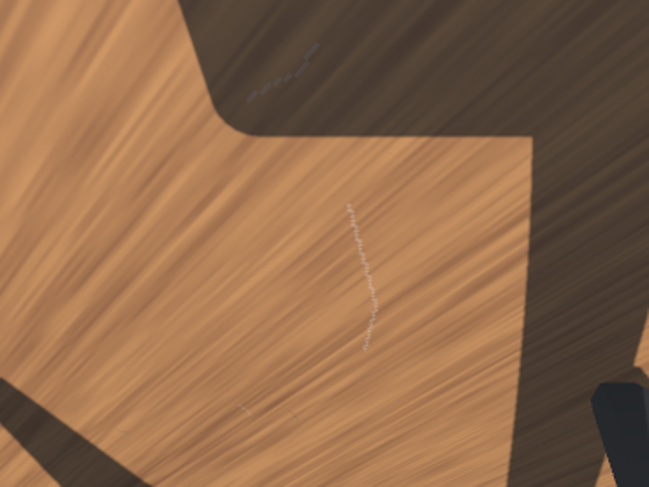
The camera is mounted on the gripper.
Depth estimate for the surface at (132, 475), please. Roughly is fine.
Around 13 centimetres.
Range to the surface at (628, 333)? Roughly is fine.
10 centimetres from the camera.
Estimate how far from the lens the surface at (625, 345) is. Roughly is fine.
I'd estimate 10 centimetres.
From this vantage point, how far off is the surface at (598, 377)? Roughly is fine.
It's about 11 centimetres away.
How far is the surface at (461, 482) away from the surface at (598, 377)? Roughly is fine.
It comes to 4 centimetres.
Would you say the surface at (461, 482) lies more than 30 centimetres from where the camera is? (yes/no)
No.
